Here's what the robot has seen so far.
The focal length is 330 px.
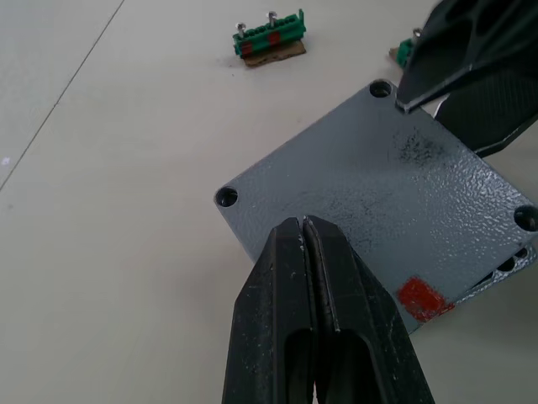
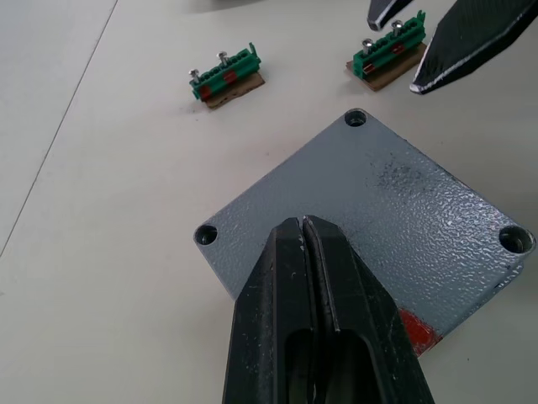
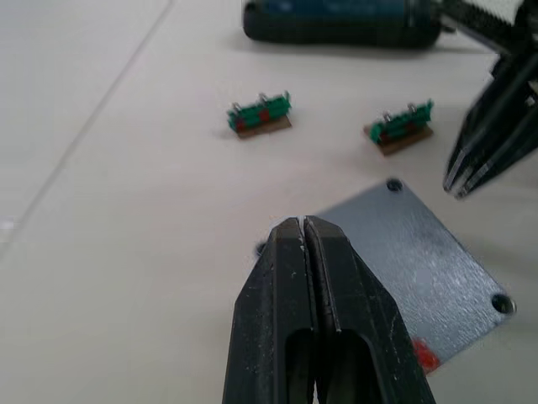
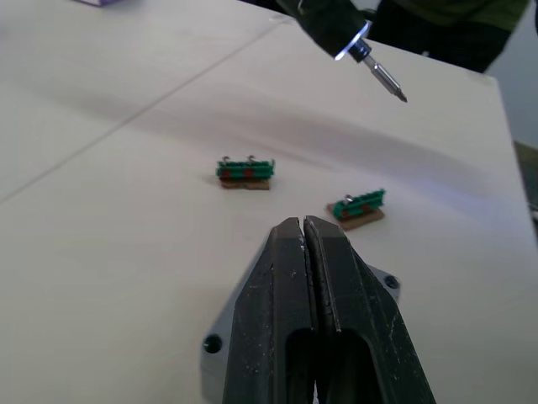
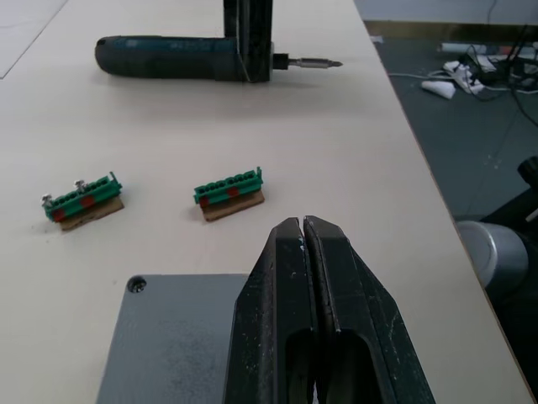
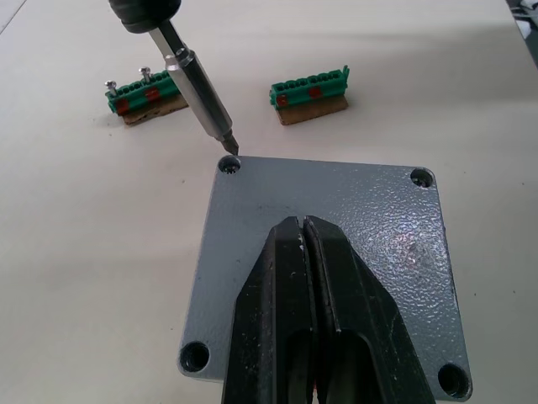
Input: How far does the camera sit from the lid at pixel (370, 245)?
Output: About 9.8 centimeters.
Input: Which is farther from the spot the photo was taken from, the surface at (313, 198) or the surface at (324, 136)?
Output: The surface at (324, 136) sits farther back.
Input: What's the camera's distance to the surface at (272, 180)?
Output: Depth: 11.0 centimeters.
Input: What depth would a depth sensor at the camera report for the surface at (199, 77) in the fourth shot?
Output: I'd estimate 42.0 centimeters.
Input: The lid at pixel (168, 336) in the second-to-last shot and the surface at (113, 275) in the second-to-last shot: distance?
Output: Close to 8.9 centimeters.
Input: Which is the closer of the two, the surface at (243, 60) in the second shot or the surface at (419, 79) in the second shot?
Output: The surface at (419, 79) in the second shot, by the look of it.
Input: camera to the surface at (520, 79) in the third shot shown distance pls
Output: About 14.0 centimeters.
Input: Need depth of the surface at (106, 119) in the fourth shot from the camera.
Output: It's roughly 32.7 centimeters from the lens.
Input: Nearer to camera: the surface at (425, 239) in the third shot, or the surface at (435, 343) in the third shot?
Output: The surface at (435, 343) in the third shot is nearer the lens.
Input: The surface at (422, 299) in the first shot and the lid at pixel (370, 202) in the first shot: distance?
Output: Approximately 3.2 centimeters.
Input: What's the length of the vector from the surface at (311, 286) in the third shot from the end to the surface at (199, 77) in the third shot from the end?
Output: The distance is about 40.6 centimeters.
